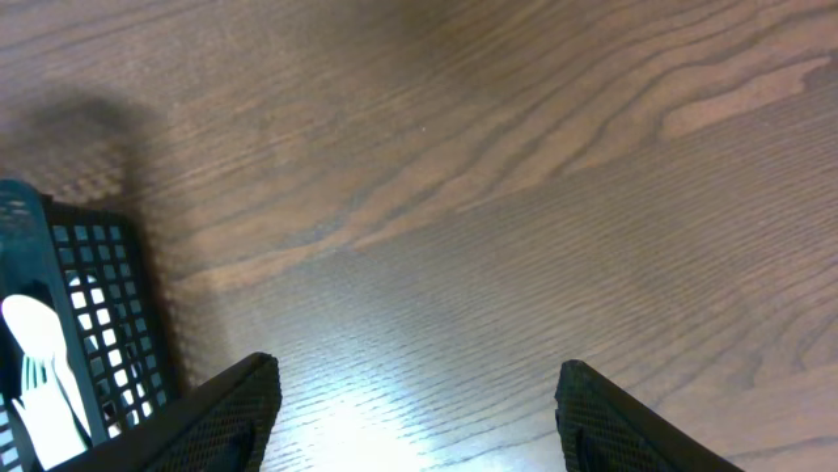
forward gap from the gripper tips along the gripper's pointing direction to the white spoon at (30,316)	161 millimetres
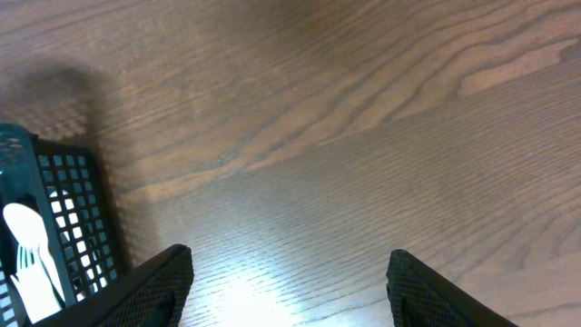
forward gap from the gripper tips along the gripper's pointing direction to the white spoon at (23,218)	162 millimetres
